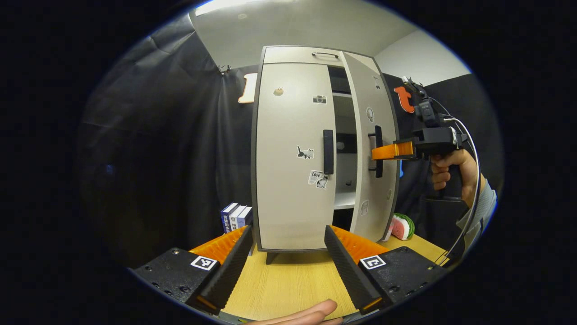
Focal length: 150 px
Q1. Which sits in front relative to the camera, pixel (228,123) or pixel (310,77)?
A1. pixel (310,77)

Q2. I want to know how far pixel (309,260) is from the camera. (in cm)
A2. 51.3cm

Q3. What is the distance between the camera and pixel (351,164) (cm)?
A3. 69.2cm

